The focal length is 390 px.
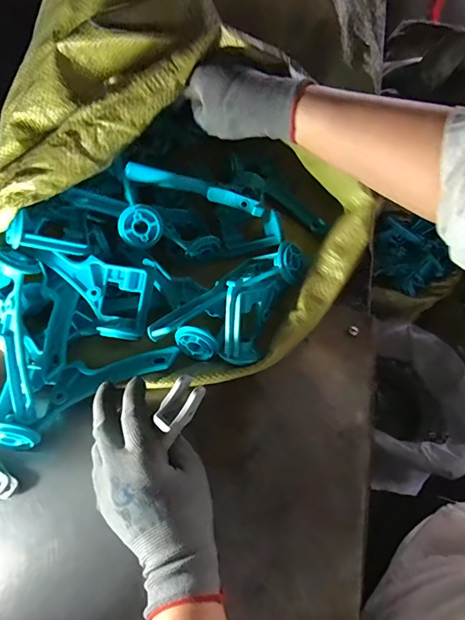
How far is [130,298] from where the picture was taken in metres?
0.42

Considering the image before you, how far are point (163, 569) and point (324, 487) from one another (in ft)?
0.50

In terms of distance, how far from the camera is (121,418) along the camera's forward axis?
30.6 cm

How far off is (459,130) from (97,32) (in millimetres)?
339

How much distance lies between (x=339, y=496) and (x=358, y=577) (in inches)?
2.40

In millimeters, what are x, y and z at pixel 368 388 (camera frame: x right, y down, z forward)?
(140, 81, 400)

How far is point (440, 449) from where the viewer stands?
564 mm

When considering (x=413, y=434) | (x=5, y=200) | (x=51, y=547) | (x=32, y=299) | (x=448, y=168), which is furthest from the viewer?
(x=413, y=434)

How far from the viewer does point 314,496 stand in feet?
1.14

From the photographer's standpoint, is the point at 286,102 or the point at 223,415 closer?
the point at 286,102

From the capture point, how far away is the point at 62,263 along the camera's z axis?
1.309 ft

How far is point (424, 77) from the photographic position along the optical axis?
72.7 centimetres

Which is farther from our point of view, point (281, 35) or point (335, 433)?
point (281, 35)

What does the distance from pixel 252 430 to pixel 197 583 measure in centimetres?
13.5

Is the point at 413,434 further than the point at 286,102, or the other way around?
the point at 413,434

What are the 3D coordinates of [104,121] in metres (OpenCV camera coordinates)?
(-0.118, -0.175, 0.360)

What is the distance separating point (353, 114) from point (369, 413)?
0.28 metres

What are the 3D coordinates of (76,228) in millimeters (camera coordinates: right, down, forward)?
(-168, -87, 417)

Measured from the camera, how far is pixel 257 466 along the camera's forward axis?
1.163 feet

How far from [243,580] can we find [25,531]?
0.18m

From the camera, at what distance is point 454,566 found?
0.33 metres

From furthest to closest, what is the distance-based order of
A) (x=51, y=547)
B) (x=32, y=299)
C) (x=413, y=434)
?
(x=413, y=434)
(x=32, y=299)
(x=51, y=547)

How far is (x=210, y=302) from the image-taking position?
1.296ft
